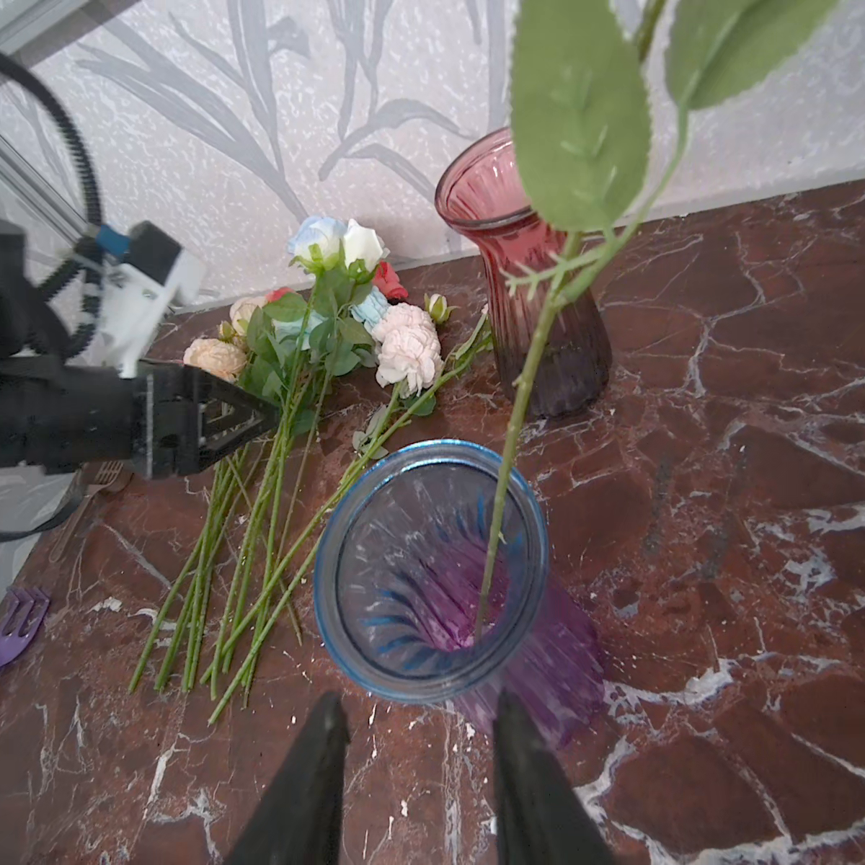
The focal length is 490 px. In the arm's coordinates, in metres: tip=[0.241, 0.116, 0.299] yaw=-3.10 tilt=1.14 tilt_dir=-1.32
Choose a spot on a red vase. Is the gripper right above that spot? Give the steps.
Red vase: pixel (480, 196)
Going straight down, the gripper lands at: (591, 784)
Offset right in the picture ≈ 0.016 m, after correcting for the viewing angle (in raw pixels, the point is left of the landing spot)
Offset up in the picture ≈ 0.324 m
Picture right, in the arm's axes = (cos(yaw), sin(yaw)) = (cos(-3.10), sin(-3.10)) = (-0.999, -0.042)
Picture up, in the arm's axes = (-sin(yaw), cos(yaw)) = (0.042, -0.999)
Move = offset right × picture right + offset up × picture up = 0.016 × (-0.999, -0.042) + 0.324 × (0.042, -0.999) = (-0.002, -0.324) m
Goal = tip + move = (0.241, 0.116) + (-0.002, -0.324) = (0.239, -0.208) m
Distance to move = √((-0.002)² + (-0.324)²) = 0.324 m
Lined up (within 0.02 m)? 0.324 ≥ 0.02, so no
